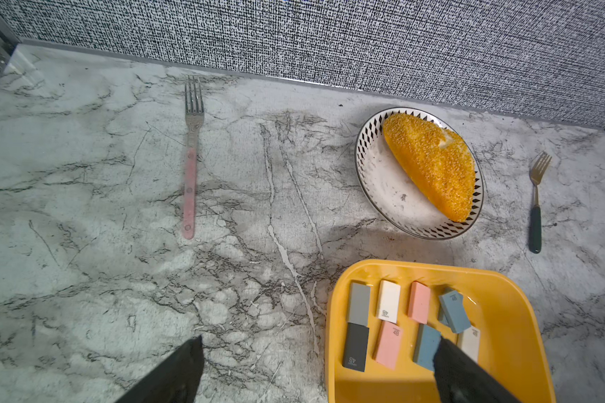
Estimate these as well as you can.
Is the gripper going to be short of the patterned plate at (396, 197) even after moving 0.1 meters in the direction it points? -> Yes
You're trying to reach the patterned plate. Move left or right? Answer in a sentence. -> From the hand's current position, the patterned plate is to the right.
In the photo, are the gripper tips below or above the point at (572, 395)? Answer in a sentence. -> In the photo, the gripper tips are above the point at (572, 395).
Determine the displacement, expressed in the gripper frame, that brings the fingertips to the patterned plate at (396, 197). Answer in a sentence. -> It's 0.123 meters to the right, 0.047 meters down and 0.262 meters forward.
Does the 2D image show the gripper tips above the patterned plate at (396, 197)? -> No.
